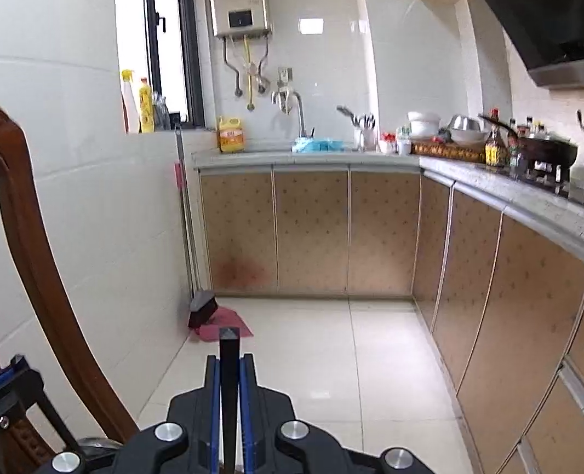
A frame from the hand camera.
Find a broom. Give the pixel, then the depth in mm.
[201, 308], 1494 millimetres
